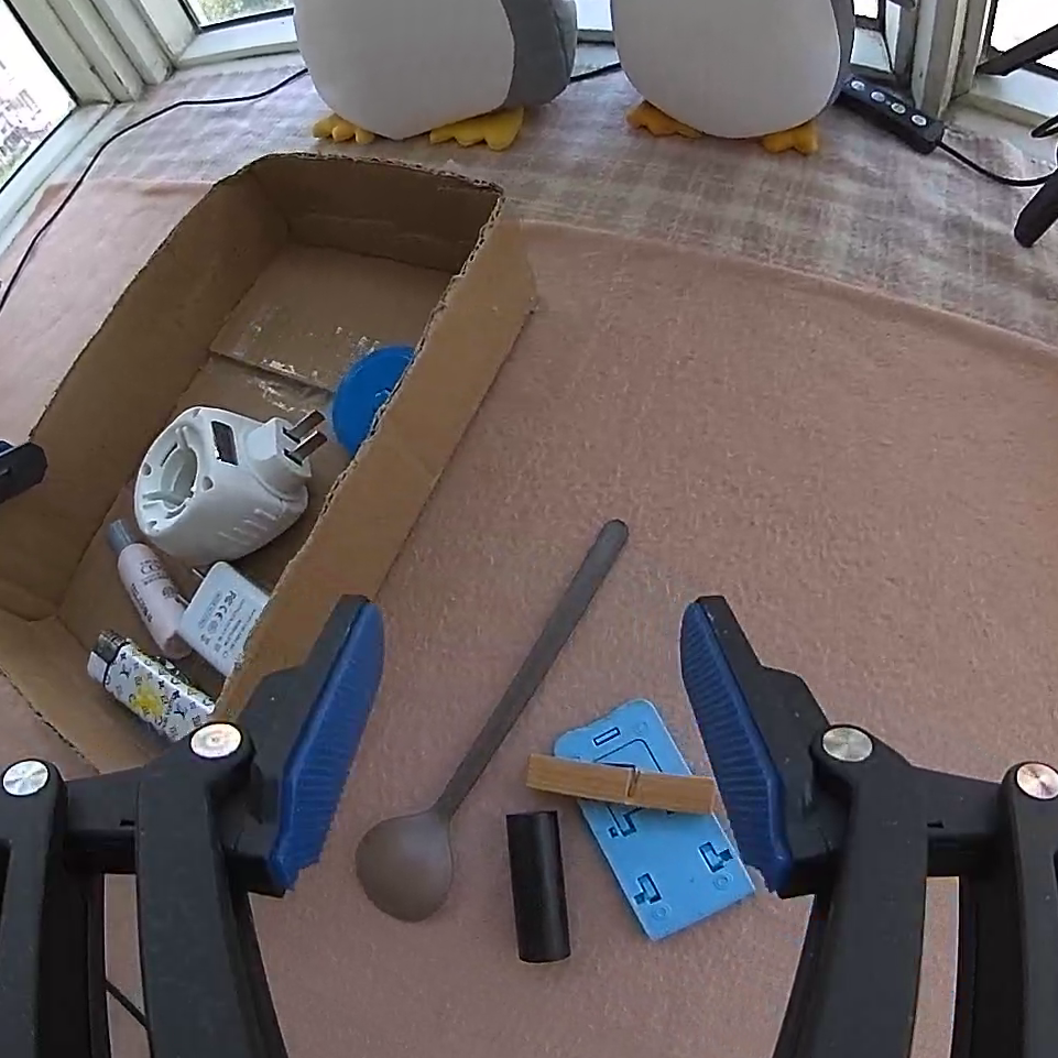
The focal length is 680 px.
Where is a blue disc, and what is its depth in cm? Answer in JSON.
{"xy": [368, 380], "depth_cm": 26.8}
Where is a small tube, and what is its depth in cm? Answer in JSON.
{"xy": [148, 577], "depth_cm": 24.5}
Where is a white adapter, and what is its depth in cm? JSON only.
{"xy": [225, 610], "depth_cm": 22.4}
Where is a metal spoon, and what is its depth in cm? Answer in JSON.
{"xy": [493, 738], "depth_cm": 21.1}
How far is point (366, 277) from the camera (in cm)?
32.3
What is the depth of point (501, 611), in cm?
23.5
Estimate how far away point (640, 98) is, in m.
0.362
